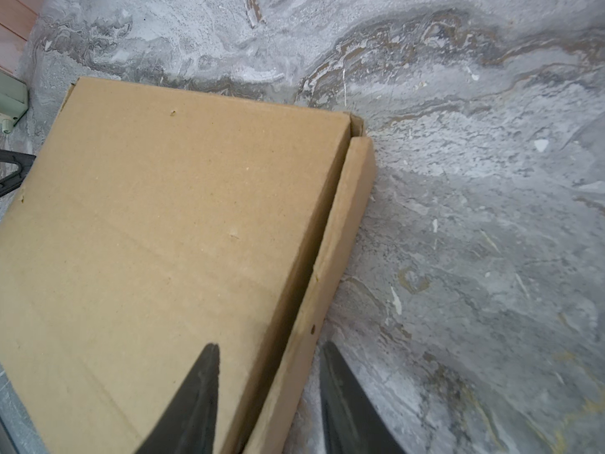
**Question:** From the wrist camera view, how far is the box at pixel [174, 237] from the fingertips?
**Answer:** Distance is 0.087 m.

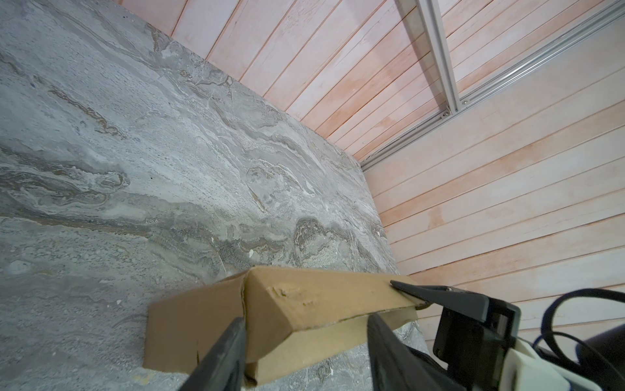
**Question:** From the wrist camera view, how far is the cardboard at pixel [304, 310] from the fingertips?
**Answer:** Distance is 0.024 m.

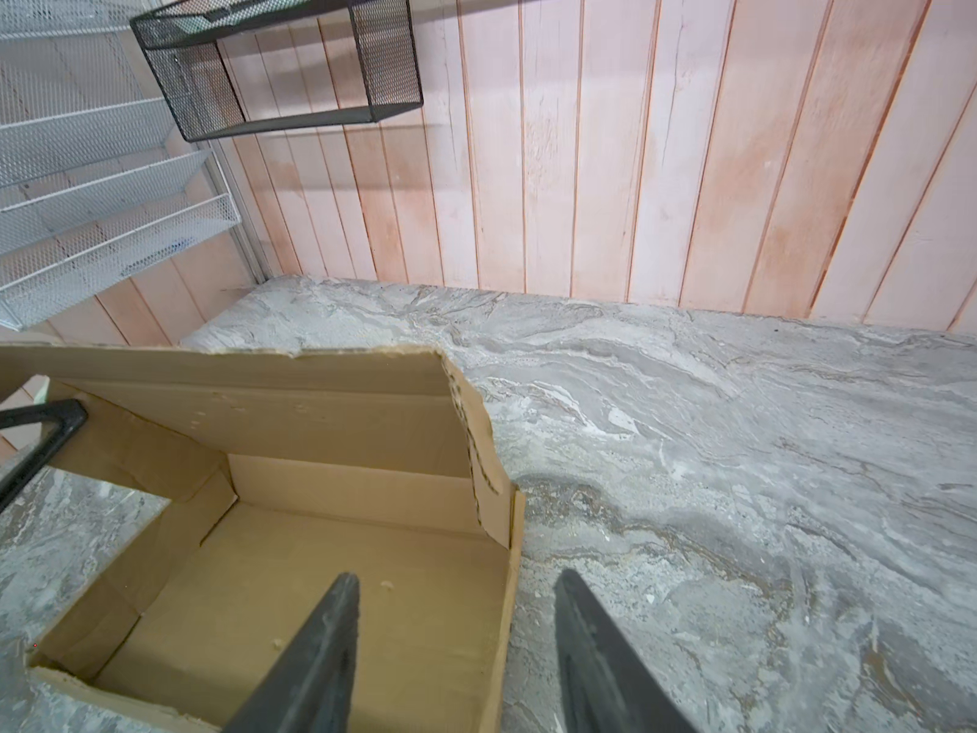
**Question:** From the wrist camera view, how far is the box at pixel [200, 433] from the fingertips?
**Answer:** Distance is 0.292 m.

